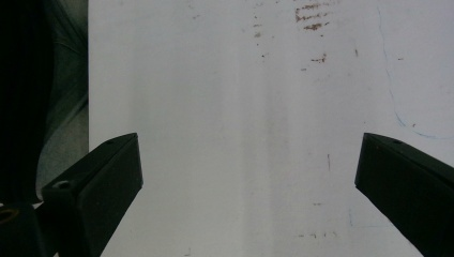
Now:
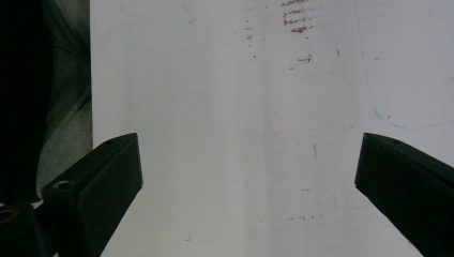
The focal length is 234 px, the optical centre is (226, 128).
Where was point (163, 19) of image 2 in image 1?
[165, 16]
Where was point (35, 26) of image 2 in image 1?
[36, 23]
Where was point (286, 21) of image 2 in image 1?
[298, 18]
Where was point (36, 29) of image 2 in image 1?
[37, 26]
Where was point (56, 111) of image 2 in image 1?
[56, 112]
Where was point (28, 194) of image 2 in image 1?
[28, 196]
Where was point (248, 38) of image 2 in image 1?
[257, 35]
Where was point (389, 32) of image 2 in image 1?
[415, 29]
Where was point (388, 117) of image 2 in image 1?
[412, 125]
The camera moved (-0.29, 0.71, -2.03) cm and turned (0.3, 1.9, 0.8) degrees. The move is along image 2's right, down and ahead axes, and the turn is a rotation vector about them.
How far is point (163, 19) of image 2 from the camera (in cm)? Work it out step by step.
Same point in image 1: (165, 16)
Lens distortion: small
With the camera's turn undone = (165, 16) rotated by (-0.3, -1.9, -0.8) degrees = (155, 17)
Parallax in x = 155 - 163 = -8 px, too small to triangulate
Depth by eye: about 26.5 cm
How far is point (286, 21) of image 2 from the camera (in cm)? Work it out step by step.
Same point in image 1: (298, 18)
Lens distortion: small
With the camera's turn undone = (298, 18) rotated by (-0.3, -1.9, -0.8) degrees = (288, 20)
Parallax in x = 288 - 286 = 2 px, too small to triangulate
Depth by eye: about 25.3 cm
